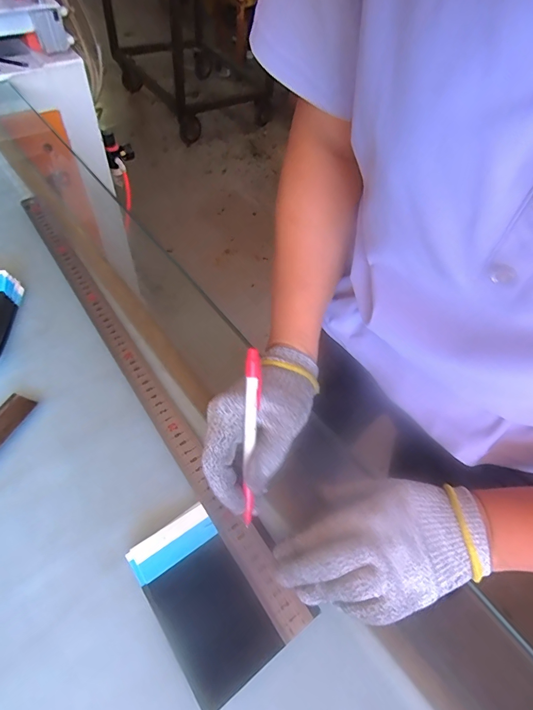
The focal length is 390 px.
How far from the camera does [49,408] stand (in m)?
0.389

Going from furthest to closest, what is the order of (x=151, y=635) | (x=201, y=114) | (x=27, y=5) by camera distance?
(x=201, y=114), (x=27, y=5), (x=151, y=635)

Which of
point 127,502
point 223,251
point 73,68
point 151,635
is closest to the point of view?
point 151,635

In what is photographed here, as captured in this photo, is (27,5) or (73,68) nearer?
(27,5)

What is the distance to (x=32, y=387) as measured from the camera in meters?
0.397

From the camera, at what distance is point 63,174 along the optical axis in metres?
0.986

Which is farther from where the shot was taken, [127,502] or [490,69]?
[127,502]

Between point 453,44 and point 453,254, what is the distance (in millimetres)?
94

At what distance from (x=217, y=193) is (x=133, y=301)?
1802mm

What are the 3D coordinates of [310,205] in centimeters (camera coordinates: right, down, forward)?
(3.9, -13.1, 34.2)

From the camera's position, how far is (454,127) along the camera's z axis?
0.580 feet

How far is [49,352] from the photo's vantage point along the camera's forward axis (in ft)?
1.398

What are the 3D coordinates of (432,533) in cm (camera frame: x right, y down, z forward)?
(12.9, 13.8, 30.2)

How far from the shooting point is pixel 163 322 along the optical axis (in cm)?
153.7

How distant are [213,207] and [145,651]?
1.982 metres

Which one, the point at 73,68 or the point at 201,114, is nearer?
the point at 73,68

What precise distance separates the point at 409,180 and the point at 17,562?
39.4 centimetres

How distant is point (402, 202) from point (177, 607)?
12.76 inches

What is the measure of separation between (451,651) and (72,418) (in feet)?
1.263

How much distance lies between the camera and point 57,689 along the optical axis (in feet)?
0.887

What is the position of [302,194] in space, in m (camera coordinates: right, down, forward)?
(0.032, -0.141, 0.342)

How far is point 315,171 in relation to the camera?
338 mm

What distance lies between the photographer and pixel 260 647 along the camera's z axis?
0.942ft
